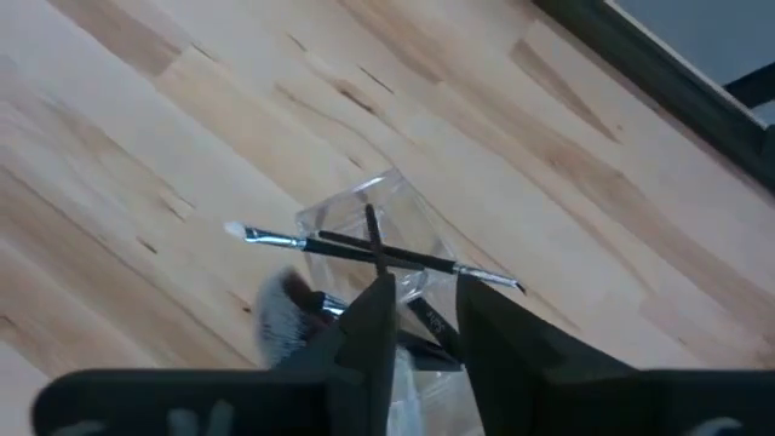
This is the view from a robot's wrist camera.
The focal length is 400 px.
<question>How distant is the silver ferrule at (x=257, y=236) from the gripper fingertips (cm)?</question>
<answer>Right now, the silver ferrule at (x=257, y=236) is 17.7 cm from the gripper tips.</answer>
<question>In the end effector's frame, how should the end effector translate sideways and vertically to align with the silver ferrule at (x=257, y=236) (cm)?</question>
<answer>The alignment correction needed for the silver ferrule at (x=257, y=236) in the tool frame is 9.7 cm to the left and 4.6 cm down.</answer>
